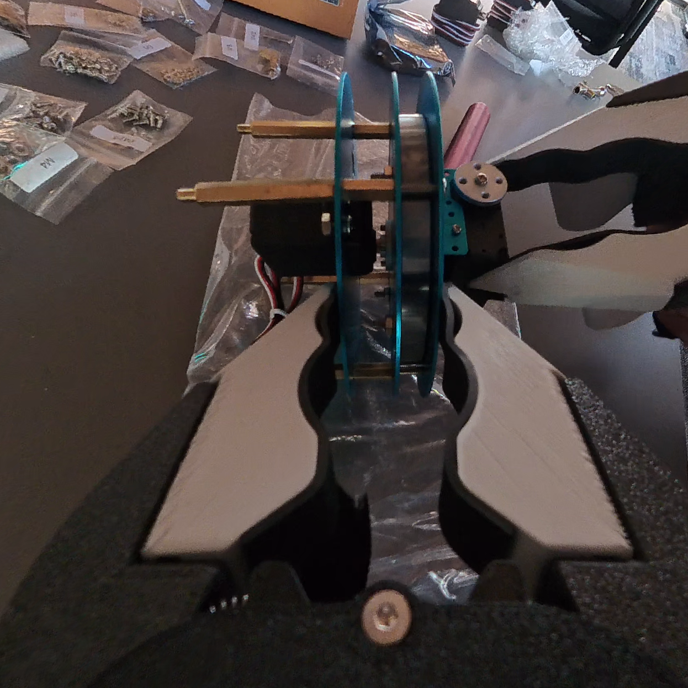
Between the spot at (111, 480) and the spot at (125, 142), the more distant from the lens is the spot at (125, 142).
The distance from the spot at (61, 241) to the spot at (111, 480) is 0.177 m.
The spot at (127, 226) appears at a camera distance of 0.228 m.
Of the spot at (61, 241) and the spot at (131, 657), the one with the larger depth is the spot at (61, 241).
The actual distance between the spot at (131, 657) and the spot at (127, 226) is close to 0.213 m.
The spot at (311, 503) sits 0.071 m from the camera.
